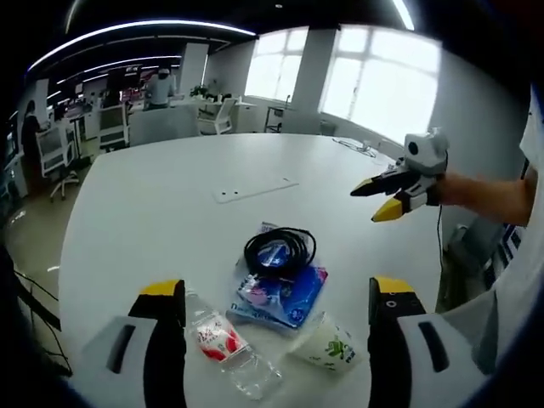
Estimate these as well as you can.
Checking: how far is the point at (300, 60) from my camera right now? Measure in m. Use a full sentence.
Seen from the camera, the point at (300, 60) lies at a depth of 2.534 meters.
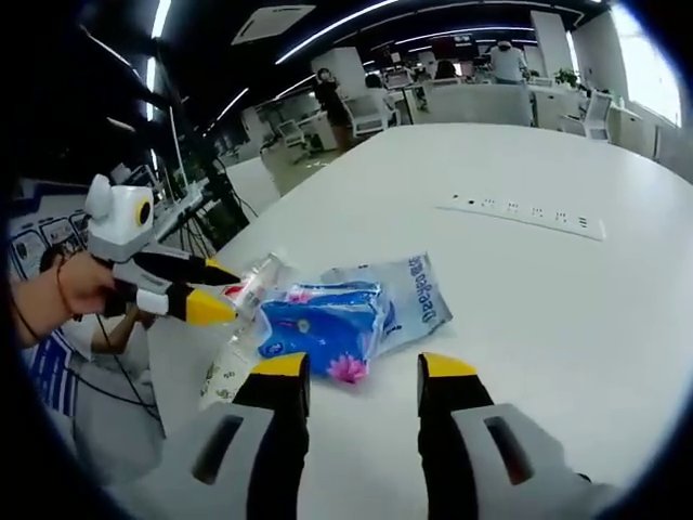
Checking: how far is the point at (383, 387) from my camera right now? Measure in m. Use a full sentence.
Seen from the camera, the point at (383, 387) lies at a depth of 0.180 meters.
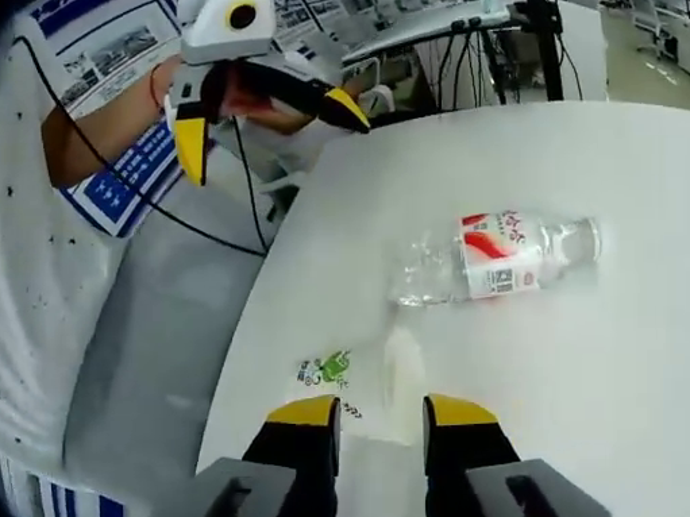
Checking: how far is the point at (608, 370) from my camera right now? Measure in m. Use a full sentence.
Seen from the camera, the point at (608, 370) lies at a depth of 0.116 meters.
